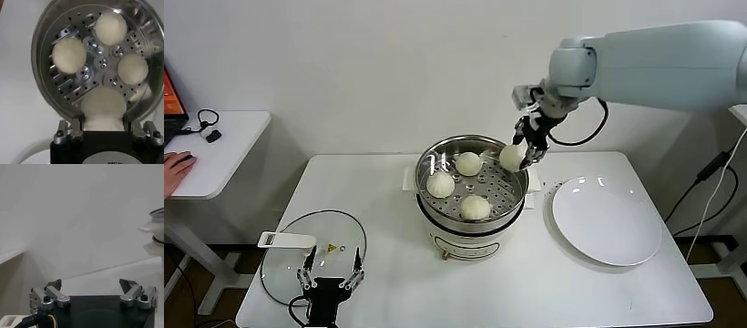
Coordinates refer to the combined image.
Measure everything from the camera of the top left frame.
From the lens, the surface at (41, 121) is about 47.6 cm away.
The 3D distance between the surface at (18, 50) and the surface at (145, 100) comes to 40.6 cm.
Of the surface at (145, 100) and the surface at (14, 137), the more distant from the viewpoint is the surface at (14, 137).
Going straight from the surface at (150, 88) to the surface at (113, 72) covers 10.0 cm.
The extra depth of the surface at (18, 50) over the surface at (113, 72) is 11.7 cm.
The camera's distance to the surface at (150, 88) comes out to 34.0 cm.
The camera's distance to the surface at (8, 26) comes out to 48.2 cm.
